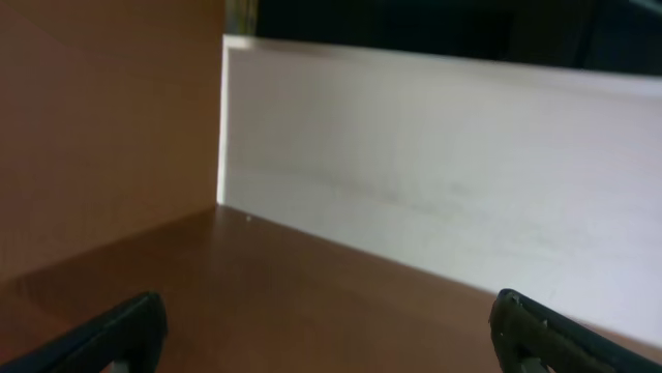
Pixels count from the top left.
Need depth of pixel [216, 257] from the camera. Give it in cm. Answer: Its depth is about 58.3 centimeters.
What's the distance from my viewpoint to pixel [169, 273]? Give it in cm. Answer: About 51.7 centimeters from the camera.
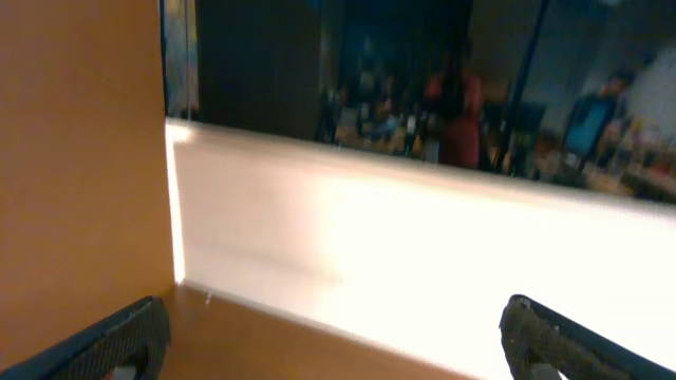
Need depth of pixel [29, 293] from the camera. Give it in cm. Answer: Its depth is about 52.3 centimeters.
What's the distance from my viewpoint to pixel [579, 200]? Give it in cm. Answer: About 53.6 centimeters from the camera.
